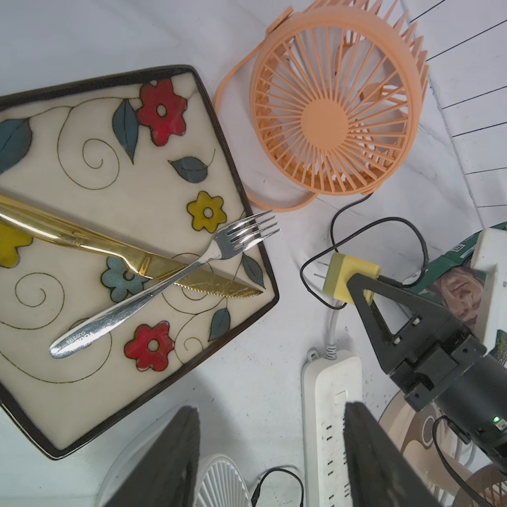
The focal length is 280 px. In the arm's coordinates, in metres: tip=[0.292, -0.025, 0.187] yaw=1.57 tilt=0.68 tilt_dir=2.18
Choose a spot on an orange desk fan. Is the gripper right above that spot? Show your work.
Orange desk fan: pixel (332, 110)
Where the gripper would land: (146, 304)
Offset right in the picture: about 0.112 m
Offset up in the picture: about 0.132 m
Picture right, in the arm's axes = (cos(yaw), sin(yaw)) = (cos(1.57), sin(1.57)) = (0.001, 1.000)
Picture up, in the arm's axes = (-sin(yaw), cos(yaw)) = (-1.000, 0.001)
Move = offset right * picture right + offset up * picture up = 0.112 * (0.001, 1.000) + 0.132 * (-1.000, 0.001) = (-0.132, 0.112) m
New position = tip + move = (0.292, -0.025) + (-0.132, 0.112) = (0.160, 0.087) m
Distance to move = sqrt((-0.132)^2 + 0.112^2) = 0.173 m
Lined up (within 0.02 m)? 0.173 >= 0.02, so no
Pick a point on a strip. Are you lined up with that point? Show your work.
Strip: pixel (329, 395)
Where the gripper would land: (146, 304)
Offset right in the picture: about 0.205 m
Offset up in the picture: about -0.136 m
Picture right, in the arm's axes = (cos(yaw), sin(yaw)) = (cos(1.57), sin(1.57)) = (0.001, 1.000)
Picture up, in the arm's axes = (-sin(yaw), cos(yaw)) = (-1.000, 0.001)
Move = offset right * picture right + offset up * picture up = 0.205 * (0.001, 1.000) + (-0.136) * (-1.000, 0.001) = (0.136, 0.205) m
New position = tip + move = (0.292, -0.025) + (0.136, 0.205) = (0.428, 0.180) m
Distance to move = sqrt(0.136^2 + 0.205^2) = 0.246 m
Lined up (within 0.02 m)? 0.246 >= 0.02, so no
